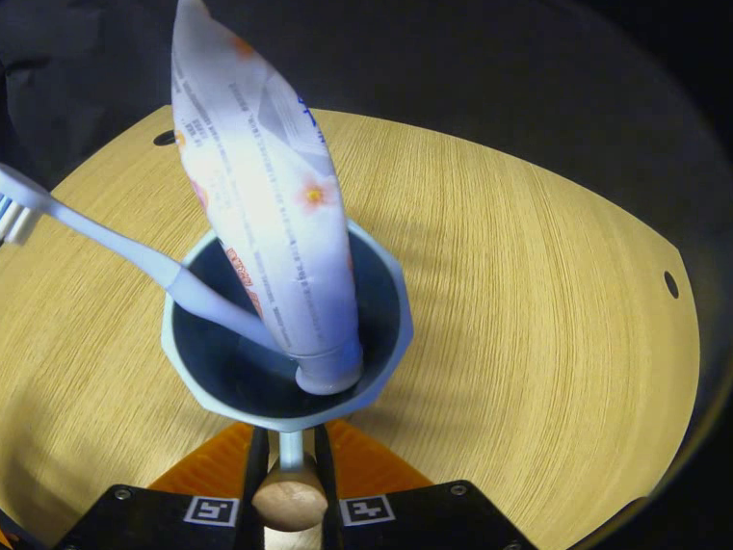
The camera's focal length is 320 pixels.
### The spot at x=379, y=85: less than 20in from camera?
Yes

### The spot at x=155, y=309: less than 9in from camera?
Yes

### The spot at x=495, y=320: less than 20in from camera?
Yes

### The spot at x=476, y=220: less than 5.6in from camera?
No

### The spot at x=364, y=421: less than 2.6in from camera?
No

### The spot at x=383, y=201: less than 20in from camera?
Yes

